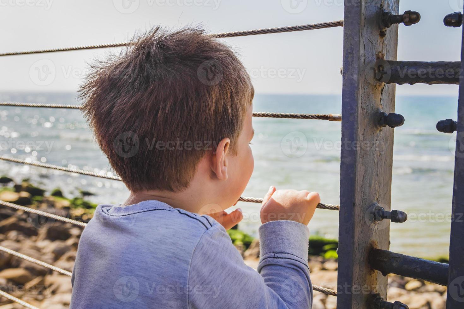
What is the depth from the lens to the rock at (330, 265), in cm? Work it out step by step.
Edges: (322, 265), (337, 265)
Physical span across the line of sight ≈ 18.3 cm
Apparent span = 337 − 322 = 15 px
Focal length ≈ 400 px
Distance = focal length × physical span ÷ apparent span = 400 × 18.3 ÷ 15 = 488.0 cm
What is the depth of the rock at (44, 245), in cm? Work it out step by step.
Edges: (35, 243), (51, 243)
Physical span across the line of sight ≈ 18.3 cm
Apparent span = 51 − 35 = 16 px
Distance = focal length × physical span ÷ apparent span = 400 × 18.3 ÷ 16 = 457.5 cm
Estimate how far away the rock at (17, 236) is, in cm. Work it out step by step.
Edges: (6, 234), (28, 238)
Physical span across the line of sight ≈ 26.2 cm
Apparent span = √((28 − 6)² + (238 − 234)²) = 22 px
Distance = focal length × physical span ÷ apparent span = 400 × 26.2 ÷ 22 = 476.4 cm
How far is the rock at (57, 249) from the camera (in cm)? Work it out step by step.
Edges: (43, 251), (71, 247)
Physical span across the line of sight ≈ 30.9 cm
Apparent span = √((71 − 43)² + (251 − 247)²) = 28 px
Distance = focal length × physical span ÷ apparent span = 400 × 30.9 ÷ 28 = 441.4 cm
